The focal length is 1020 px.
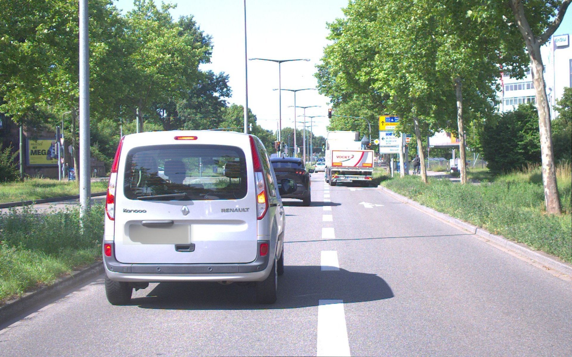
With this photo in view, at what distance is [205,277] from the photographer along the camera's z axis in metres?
9.33

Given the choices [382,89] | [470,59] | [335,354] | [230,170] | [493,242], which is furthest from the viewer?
[382,89]

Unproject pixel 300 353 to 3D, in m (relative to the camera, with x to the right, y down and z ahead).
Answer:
(0.12, 1.37, 7.85)

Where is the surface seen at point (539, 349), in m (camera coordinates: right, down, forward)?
(2.02, 1.37, 8.06)

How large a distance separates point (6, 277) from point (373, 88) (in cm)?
5919

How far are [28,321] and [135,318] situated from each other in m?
0.99

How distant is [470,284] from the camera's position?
1216 centimetres

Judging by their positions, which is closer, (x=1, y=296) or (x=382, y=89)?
(x=1, y=296)

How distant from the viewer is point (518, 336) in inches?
342

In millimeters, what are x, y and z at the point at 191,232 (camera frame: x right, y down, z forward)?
(-853, 528, 9387)

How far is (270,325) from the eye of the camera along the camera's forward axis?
30.9 feet

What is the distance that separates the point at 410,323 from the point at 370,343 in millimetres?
1113

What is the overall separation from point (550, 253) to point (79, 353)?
29.8ft

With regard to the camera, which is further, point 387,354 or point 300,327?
point 300,327

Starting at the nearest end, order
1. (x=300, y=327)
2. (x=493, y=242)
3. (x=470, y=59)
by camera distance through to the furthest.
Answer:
1. (x=300, y=327)
2. (x=493, y=242)
3. (x=470, y=59)

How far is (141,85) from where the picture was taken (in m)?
68.8

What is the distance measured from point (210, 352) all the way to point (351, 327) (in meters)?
1.62

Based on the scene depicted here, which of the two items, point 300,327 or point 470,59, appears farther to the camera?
point 470,59

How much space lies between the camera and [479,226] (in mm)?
21574

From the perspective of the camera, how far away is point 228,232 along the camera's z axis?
9.41 meters

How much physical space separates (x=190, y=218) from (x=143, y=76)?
5917cm

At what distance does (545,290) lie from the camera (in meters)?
11.7

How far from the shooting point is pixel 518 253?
651 inches
